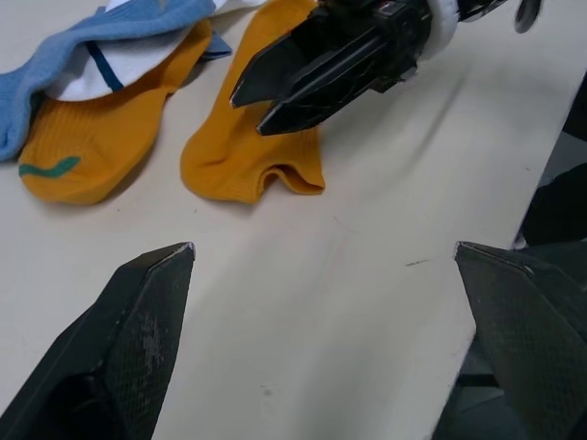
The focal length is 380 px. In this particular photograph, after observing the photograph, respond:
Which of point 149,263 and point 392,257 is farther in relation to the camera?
point 392,257

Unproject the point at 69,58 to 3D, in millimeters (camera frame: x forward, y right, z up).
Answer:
(245, -146, 106)

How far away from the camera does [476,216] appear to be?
0.24m

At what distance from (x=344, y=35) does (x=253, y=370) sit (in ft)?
0.58

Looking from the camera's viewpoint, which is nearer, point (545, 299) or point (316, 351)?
point (545, 299)

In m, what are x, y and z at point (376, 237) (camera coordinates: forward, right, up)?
(0.225, 0.049, -0.010)

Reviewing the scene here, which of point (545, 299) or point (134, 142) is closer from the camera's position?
point (545, 299)

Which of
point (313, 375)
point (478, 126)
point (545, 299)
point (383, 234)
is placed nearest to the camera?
point (545, 299)

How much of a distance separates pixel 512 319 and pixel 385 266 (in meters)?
0.14

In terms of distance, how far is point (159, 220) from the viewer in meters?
0.22

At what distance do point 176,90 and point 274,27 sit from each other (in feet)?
0.33

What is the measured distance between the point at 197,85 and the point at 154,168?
0.304 ft

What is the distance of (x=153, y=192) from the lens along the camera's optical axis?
23.3 cm

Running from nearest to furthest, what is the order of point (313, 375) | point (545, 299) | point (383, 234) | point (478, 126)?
point (545, 299)
point (313, 375)
point (383, 234)
point (478, 126)

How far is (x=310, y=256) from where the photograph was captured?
8.43 inches

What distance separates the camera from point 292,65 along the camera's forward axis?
23.6 cm

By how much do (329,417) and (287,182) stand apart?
132mm

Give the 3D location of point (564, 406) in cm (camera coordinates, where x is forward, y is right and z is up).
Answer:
(6.3, 4.5, -3.1)

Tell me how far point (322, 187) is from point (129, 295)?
0.596 feet

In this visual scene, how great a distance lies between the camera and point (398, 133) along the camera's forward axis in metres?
0.28

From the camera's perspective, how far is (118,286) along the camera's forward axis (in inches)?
2.77

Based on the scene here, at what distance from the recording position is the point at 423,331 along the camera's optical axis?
0.639 feet

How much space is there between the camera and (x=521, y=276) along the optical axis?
7.4 cm
